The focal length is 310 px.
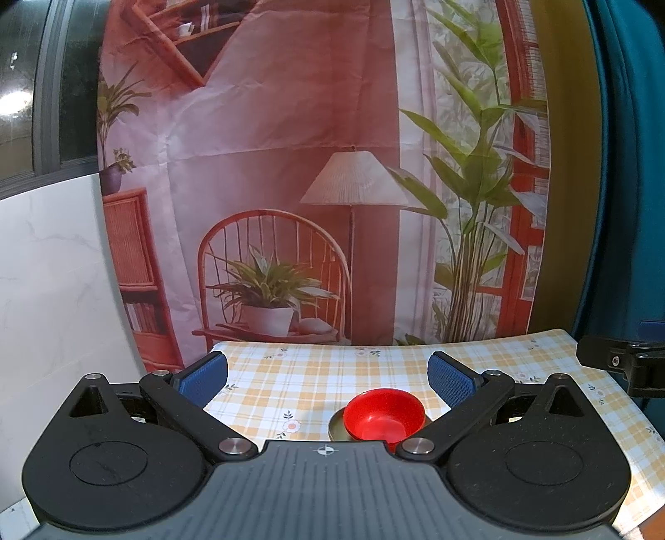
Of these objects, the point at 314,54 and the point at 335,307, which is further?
the point at 335,307

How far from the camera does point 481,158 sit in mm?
610

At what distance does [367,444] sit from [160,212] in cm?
85.4

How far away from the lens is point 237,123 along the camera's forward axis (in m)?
0.648

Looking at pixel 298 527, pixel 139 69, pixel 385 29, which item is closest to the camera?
pixel 298 527

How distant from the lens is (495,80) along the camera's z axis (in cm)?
53.1

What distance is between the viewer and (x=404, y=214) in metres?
0.684

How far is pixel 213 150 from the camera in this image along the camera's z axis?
0.676 m

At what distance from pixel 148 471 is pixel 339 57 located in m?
0.753

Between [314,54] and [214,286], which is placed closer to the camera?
[314,54]

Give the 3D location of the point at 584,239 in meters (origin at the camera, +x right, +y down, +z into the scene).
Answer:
(0.772, -0.127, 0.684)

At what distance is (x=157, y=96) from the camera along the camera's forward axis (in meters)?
0.630

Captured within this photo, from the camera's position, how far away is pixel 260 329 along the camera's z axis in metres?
0.839

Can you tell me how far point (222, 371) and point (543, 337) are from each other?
0.830 metres

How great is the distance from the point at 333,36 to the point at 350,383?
0.764 m

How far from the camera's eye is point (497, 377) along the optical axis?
0.090 metres

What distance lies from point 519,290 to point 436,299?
238 mm

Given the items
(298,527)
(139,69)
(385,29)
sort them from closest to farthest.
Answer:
(298,527) < (385,29) < (139,69)

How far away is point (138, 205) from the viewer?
742mm

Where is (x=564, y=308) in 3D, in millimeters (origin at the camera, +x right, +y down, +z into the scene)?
(755, 84, 768)

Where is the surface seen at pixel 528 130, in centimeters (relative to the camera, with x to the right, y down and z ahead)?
(48.4, -36.1, 56.1)

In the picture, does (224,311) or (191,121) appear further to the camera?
(224,311)

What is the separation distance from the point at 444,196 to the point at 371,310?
336mm
